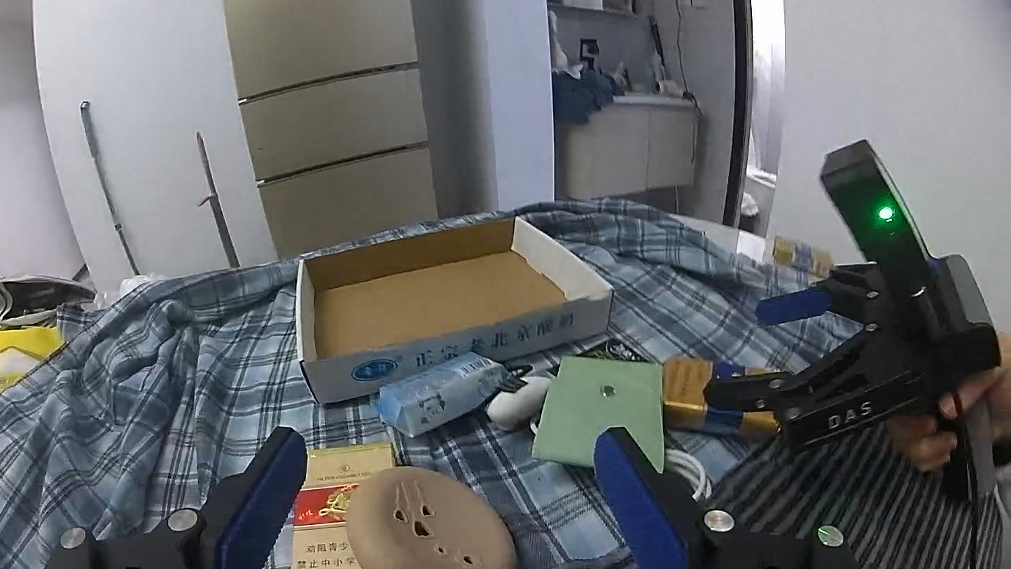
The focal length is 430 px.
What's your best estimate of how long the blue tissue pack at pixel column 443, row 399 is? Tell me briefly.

Roughly 8.5 cm at its longest.

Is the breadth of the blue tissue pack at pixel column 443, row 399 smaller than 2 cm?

No

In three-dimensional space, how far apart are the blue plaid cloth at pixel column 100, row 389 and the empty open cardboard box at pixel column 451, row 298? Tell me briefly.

Close to 35.7 cm.

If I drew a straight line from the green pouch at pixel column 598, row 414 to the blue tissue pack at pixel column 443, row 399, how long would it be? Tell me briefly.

Just about 9.2 cm.

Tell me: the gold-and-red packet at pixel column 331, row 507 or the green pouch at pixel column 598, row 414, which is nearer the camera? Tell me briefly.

The gold-and-red packet.

